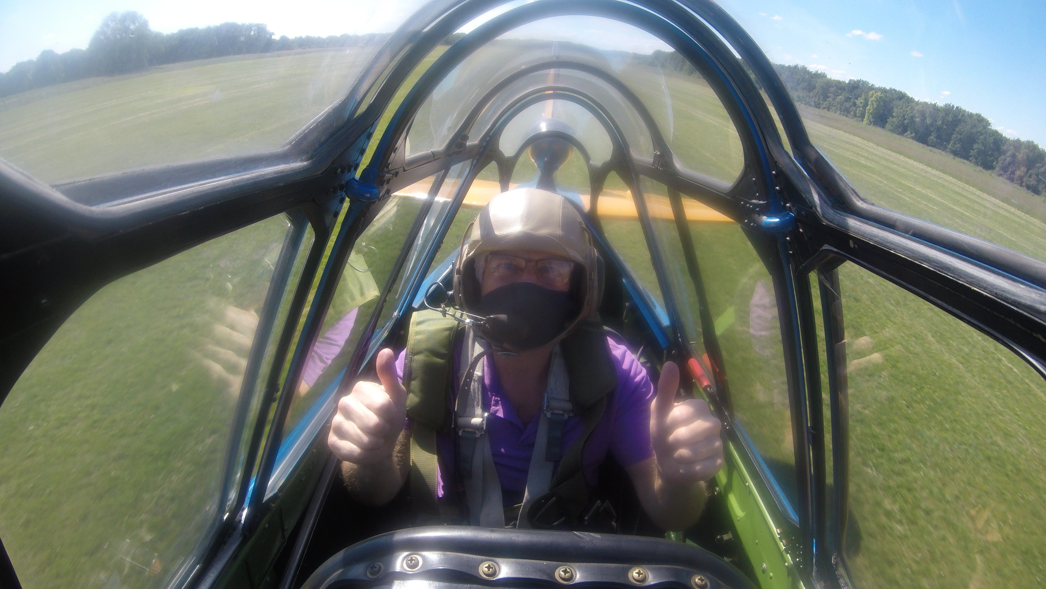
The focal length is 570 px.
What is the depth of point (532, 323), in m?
0.845
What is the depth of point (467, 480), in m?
0.899
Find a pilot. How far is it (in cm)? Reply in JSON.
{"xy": [523, 392], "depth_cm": 95.0}
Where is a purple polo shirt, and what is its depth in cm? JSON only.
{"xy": [521, 438], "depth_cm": 92.2}
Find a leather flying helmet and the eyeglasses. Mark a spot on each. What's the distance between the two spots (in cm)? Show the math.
Leather flying helmet: pixel (531, 234), depth ≈ 88.7 cm
Eyeglasses: pixel (541, 269), depth ≈ 91.4 cm
Difference in the image plane ≈ 5.7 cm
Depth difference = 91.4 - 88.7 = 2.7 cm
Straight-line distance = √(difference in the image plane² + depth difference²) = √(5.7² + 2.7²) = 6.3 cm
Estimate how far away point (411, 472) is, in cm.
89.3
